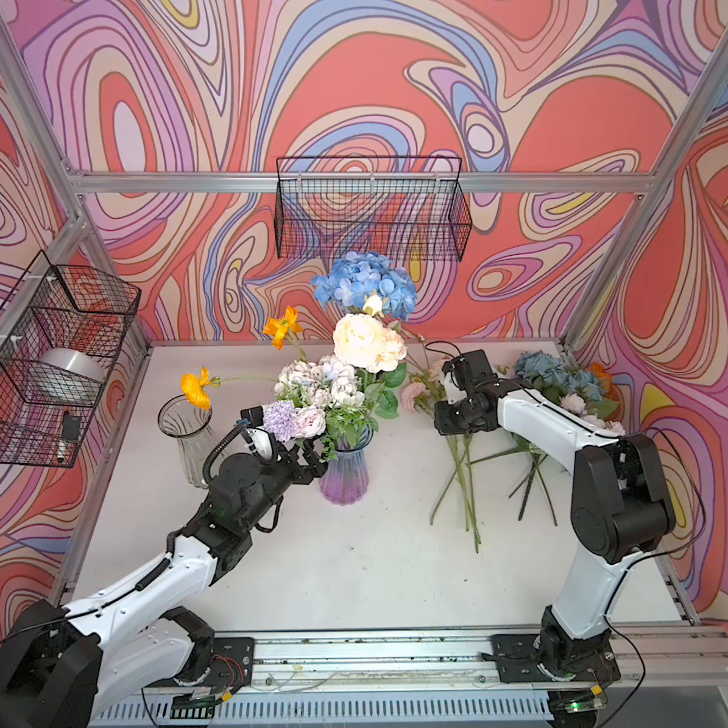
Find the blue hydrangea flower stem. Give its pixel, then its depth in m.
(354, 277), 0.688 m
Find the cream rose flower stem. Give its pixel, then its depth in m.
(367, 345), 0.638 m
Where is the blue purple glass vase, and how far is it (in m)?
(344, 480), 0.882 m
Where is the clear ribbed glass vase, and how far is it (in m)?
(190, 422), 0.846 m
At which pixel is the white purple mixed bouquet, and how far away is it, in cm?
(320, 399), 70.3 cm
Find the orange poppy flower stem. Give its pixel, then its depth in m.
(282, 328), 0.696 m
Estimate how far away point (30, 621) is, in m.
0.42
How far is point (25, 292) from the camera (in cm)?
78.2
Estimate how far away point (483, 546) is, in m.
0.89
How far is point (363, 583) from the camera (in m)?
0.84
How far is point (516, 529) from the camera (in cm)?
90.7
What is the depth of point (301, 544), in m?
0.96
